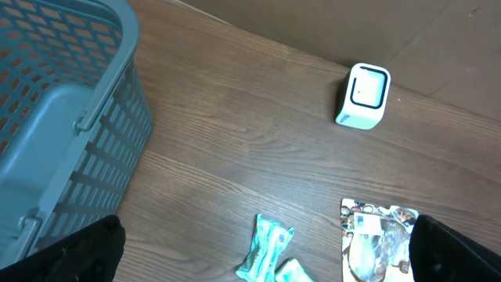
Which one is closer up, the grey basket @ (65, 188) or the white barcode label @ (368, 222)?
the grey basket
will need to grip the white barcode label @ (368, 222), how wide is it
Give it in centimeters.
4.0 centimeters
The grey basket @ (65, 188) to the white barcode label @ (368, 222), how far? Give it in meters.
0.526 meters
